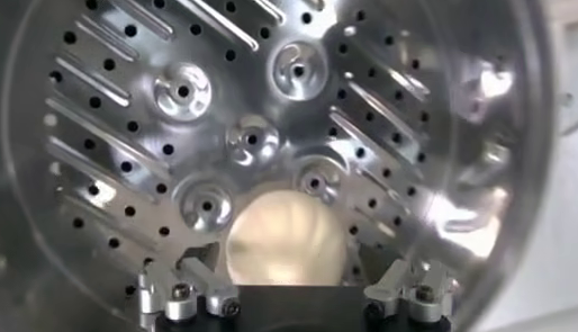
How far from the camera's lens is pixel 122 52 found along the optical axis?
0.673 feet

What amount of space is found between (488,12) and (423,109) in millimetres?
70

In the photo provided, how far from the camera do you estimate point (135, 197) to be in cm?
22.1

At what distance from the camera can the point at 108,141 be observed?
0.21m

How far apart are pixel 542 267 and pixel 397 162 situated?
0.37 meters

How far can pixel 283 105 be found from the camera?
23.0cm

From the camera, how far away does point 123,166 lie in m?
0.22

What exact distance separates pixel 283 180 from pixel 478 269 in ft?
0.40

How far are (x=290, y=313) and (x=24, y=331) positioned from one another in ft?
0.44

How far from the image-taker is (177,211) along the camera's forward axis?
22.8 centimetres

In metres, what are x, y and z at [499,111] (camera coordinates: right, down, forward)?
(0.123, -0.032, 0.219)

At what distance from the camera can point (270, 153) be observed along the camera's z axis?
0.760ft

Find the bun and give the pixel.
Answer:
(283,236)

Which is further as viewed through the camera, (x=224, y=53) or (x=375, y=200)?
(x=375, y=200)

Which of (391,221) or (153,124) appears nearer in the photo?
(153,124)

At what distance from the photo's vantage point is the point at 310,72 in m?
0.23

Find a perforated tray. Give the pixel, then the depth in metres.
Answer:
(246, 135), 0.227 metres

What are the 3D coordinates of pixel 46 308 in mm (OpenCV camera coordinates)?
(-129, 76, 189)
